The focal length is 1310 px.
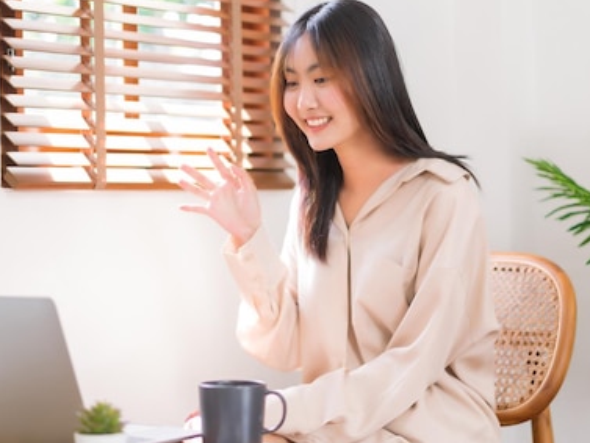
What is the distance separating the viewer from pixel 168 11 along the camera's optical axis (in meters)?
2.78

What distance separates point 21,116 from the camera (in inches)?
96.8

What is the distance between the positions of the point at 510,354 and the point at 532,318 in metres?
0.09

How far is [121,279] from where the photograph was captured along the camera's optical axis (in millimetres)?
2640

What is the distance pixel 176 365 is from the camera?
276 cm

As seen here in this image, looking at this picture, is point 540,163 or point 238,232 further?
point 540,163

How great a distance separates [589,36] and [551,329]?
40.6 inches

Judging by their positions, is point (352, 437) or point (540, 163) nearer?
point (352, 437)

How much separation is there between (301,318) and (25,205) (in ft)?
1.86

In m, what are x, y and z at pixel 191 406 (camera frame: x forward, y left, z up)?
(2.79, 0.22, -0.39)

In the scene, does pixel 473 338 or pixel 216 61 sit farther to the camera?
pixel 216 61

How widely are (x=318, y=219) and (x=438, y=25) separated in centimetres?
107

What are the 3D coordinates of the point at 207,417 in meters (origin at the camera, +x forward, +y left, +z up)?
(1.79, 0.12, -0.27)

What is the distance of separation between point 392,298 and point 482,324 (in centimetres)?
17

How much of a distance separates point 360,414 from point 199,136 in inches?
32.9

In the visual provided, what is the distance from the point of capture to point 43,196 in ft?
8.19

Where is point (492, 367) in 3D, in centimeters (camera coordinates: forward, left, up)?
(249, -38, -28)

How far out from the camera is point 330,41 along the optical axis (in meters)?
2.44

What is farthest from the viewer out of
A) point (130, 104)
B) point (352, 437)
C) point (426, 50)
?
point (426, 50)

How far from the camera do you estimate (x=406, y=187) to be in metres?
2.48

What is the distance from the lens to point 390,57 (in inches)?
97.5

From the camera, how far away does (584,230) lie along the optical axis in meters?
3.20

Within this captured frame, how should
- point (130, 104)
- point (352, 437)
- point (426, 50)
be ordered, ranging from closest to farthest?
point (352, 437) → point (130, 104) → point (426, 50)
